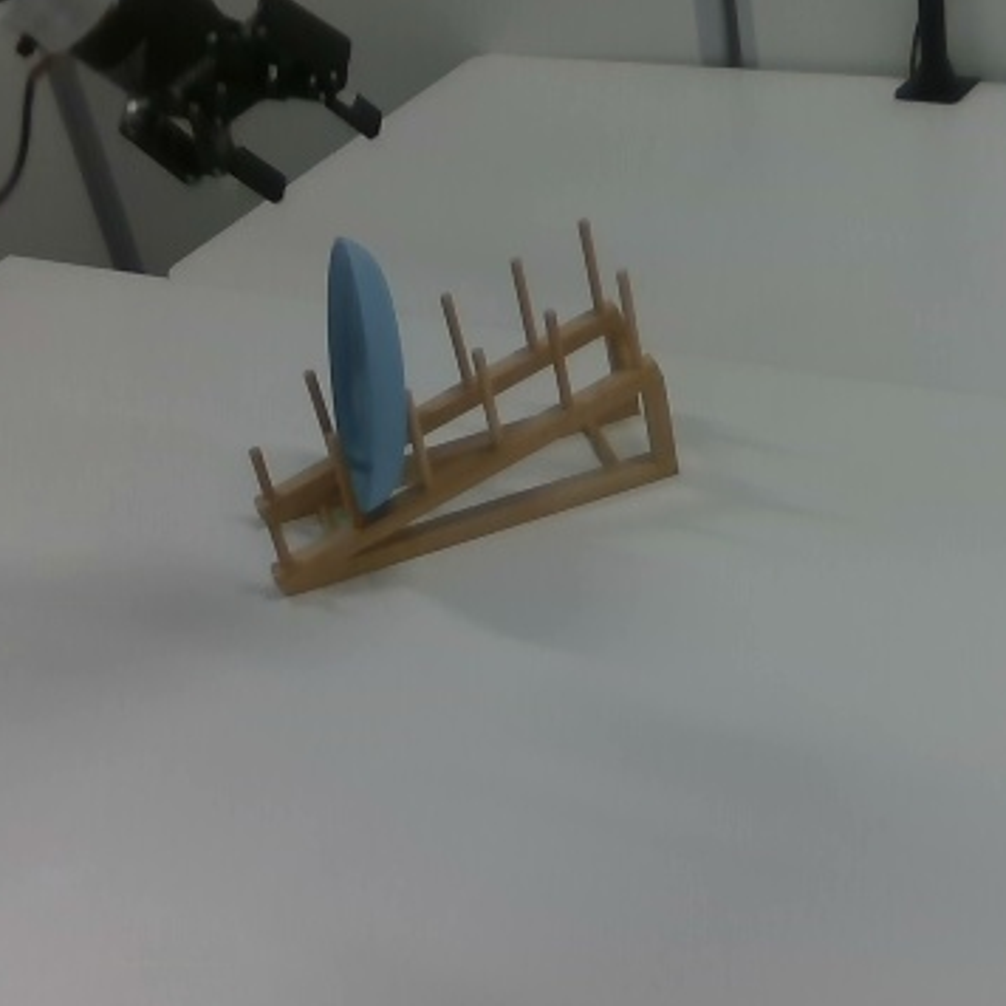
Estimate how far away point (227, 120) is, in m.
1.04
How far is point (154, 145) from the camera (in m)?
1.05
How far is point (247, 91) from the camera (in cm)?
101.1
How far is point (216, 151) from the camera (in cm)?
105.8
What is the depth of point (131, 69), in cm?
97.0
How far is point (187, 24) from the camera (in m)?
0.97
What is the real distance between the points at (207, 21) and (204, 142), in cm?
8.9
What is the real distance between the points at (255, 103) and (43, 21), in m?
0.13
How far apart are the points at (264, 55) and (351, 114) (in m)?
0.06
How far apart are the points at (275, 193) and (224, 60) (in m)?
0.11
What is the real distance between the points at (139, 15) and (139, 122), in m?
0.10
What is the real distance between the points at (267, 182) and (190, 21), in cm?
14.0
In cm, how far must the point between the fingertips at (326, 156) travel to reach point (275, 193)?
4.4
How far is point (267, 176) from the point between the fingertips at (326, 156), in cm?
4.5
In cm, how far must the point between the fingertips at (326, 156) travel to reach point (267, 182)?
4.5
